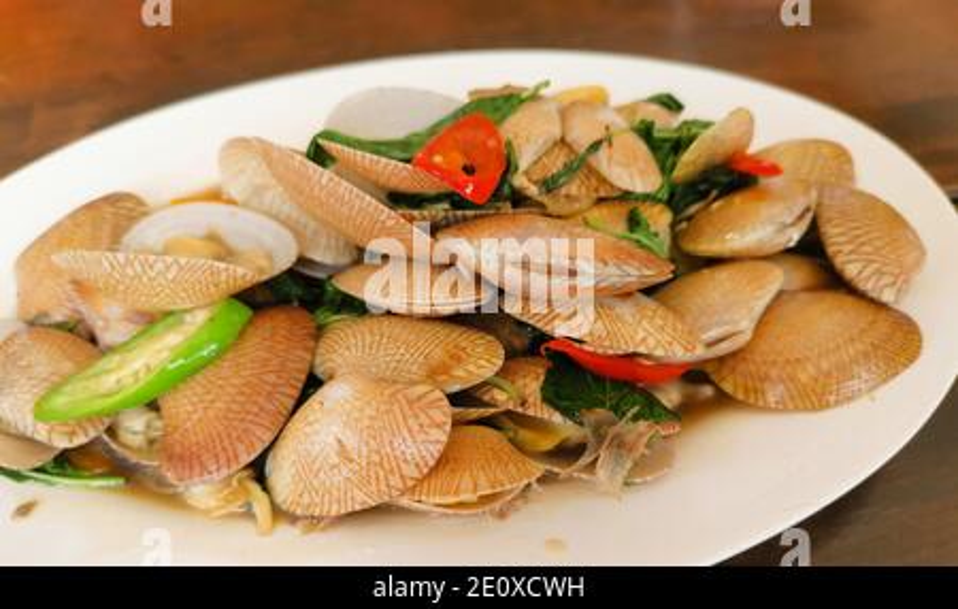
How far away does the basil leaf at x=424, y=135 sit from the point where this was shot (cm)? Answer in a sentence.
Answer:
The basil leaf at x=424, y=135 is at a depth of 37.5cm.
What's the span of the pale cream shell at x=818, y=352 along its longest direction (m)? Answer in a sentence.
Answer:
In the real world, the longest dimension of the pale cream shell at x=818, y=352 is about 0.046m.
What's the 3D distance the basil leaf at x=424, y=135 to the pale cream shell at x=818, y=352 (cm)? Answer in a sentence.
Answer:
The real-world distance between the basil leaf at x=424, y=135 and the pale cream shell at x=818, y=352 is approximately 10.6cm.
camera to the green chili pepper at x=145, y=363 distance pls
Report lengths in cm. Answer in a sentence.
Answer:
The distance from the camera to the green chili pepper at x=145, y=363 is 33.0cm.
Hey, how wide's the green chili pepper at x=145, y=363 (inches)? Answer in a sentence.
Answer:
The green chili pepper at x=145, y=363 measures 0.5in across.
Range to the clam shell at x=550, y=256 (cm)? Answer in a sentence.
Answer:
The clam shell at x=550, y=256 has a depth from the camera of 32.7cm.
